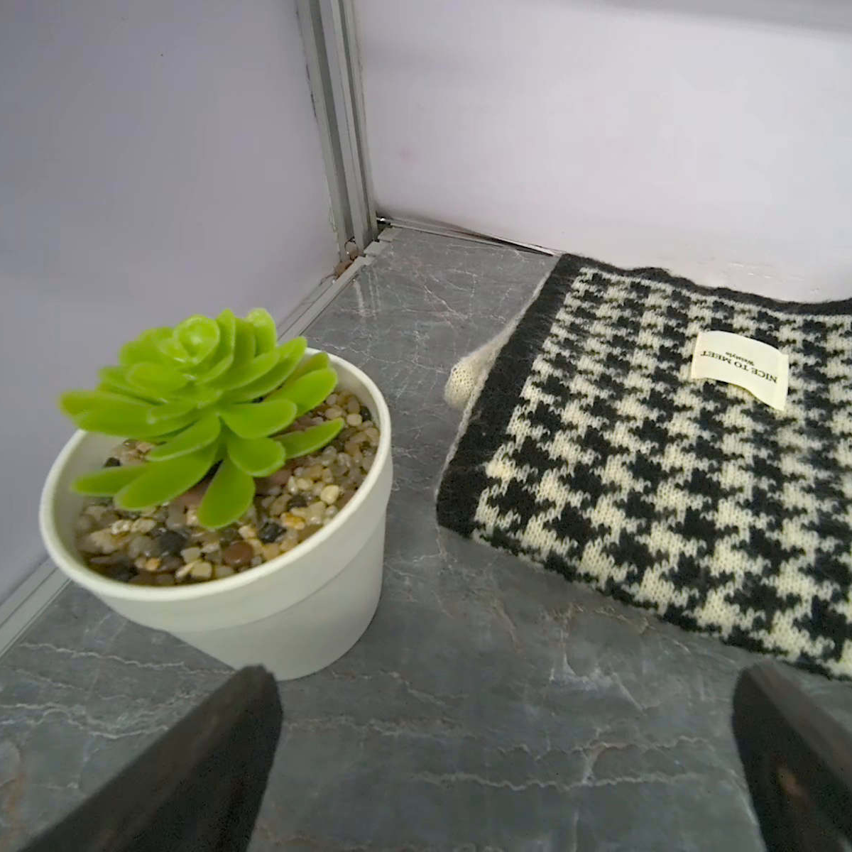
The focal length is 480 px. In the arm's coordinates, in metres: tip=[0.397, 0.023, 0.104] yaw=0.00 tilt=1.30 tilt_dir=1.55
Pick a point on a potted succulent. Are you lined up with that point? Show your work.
Potted succulent: pixel (223, 517)
Going straight down, the gripper lands at: (477, 804)
Offset right in the image ≈ -0.071 m
Offset up in the image ≈ 0.040 m
Image right, in the arm's axes = (cos(yaw), sin(yaw)) = (cos(0.00), sin(0.00)) = (1.000, 0.000)
Image up, in the arm's axes = (-sin(yaw), cos(yaw)) = (0.000, 1.000)
Move = offset right * image right + offset up * image up = -0.071 * (1.000, 0.000) + 0.040 * (0.000, 1.000) = (-0.071, 0.040) m
Target = tip + move = (0.397, 0.023) + (-0.071, 0.040) = (0.326, 0.063) m
Distance to move = sqrt((-0.071)^2 + 0.040^2) = 0.081 m
Lined up (within 0.02 m)? 0.081 >= 0.02, so no
